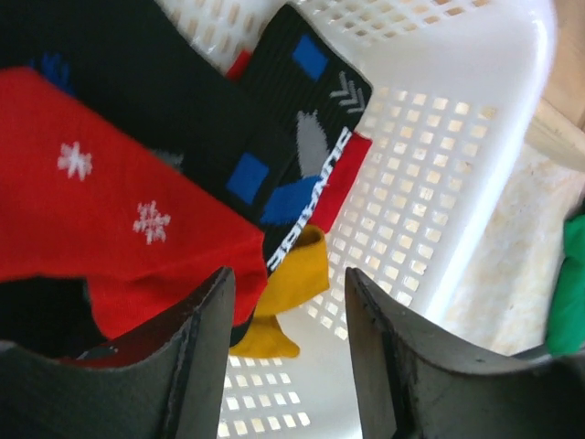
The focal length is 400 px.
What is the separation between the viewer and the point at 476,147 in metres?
0.215

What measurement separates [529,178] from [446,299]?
0.273 metres

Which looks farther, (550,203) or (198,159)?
(550,203)

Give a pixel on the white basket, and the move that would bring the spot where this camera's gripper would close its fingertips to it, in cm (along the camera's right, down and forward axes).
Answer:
[479,137], offset (10.3, -6.4, 6.5)

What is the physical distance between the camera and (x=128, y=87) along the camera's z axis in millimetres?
155

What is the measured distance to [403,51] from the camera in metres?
0.235

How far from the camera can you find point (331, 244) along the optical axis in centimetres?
27.0

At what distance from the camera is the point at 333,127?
238 millimetres

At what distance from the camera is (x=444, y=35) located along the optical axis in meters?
0.212

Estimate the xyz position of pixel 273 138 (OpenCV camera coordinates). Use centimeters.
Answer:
(-1.0, -4.1, 20.3)

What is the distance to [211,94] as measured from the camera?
0.588 feet

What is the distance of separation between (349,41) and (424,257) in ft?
0.451

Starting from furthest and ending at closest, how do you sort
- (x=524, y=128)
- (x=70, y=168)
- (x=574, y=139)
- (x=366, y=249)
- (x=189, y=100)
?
1. (x=574, y=139)
2. (x=366, y=249)
3. (x=524, y=128)
4. (x=189, y=100)
5. (x=70, y=168)

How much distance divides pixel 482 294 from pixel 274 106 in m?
0.371

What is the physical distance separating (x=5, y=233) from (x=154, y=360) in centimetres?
10.8

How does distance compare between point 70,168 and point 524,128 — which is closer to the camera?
point 70,168

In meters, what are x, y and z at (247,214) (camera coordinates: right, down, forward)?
(-0.022, -0.002, 0.190)

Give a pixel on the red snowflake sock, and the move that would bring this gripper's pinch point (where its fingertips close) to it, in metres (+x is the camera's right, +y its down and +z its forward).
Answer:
[77,201], offset (-0.075, -0.026, -0.010)

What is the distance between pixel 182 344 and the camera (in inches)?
3.08
